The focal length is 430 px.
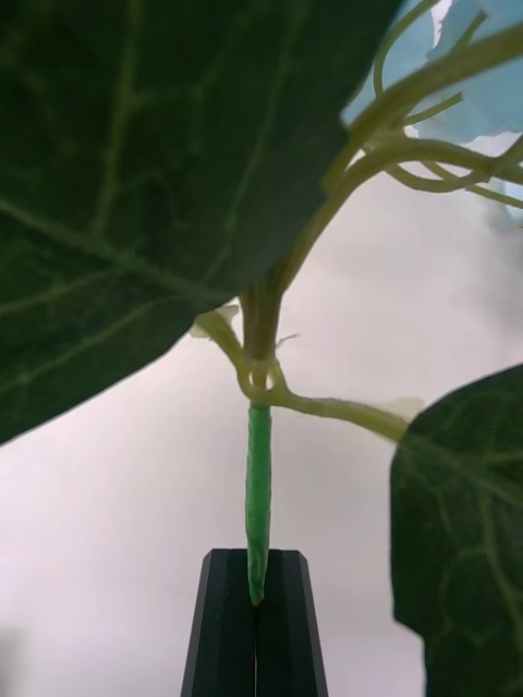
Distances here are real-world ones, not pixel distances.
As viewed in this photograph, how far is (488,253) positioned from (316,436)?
17.5 cm

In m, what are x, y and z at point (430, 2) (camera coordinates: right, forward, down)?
(0.119, 0.292, -0.240)

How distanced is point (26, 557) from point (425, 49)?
1.376 feet

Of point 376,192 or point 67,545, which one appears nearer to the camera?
point 67,545

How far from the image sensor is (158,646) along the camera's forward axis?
0.845ft

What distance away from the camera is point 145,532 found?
0.849 feet

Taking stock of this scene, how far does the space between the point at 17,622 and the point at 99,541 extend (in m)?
0.064

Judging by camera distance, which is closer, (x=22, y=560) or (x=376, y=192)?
(x=22, y=560)

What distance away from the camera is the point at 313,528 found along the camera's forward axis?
27.3cm

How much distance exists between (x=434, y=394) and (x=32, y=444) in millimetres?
256

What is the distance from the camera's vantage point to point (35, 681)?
0.248m

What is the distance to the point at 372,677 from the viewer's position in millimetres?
275

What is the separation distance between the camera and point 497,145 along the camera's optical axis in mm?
300

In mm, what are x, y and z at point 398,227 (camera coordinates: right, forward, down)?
(94, 288, -82)

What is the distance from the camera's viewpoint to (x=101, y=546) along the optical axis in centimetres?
25.5

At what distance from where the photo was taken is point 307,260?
27.8 centimetres
